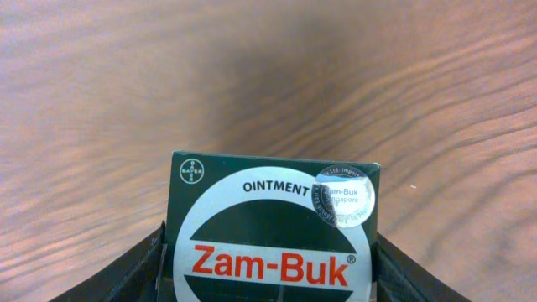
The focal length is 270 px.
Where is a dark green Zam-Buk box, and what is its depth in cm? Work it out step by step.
Position in the image: (271, 223)
Edges: (167, 225), (376, 234)
Size in the image = √((376 - 167)² + (234 - 225)²) = 209 px
Actual size ≈ 6.0 cm
Depth = focal length × actual size / size in the image = 270 × 6.0 / 209 = 7.8 cm
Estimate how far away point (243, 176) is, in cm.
8.0
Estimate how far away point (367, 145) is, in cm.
16.0
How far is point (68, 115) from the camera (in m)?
0.174
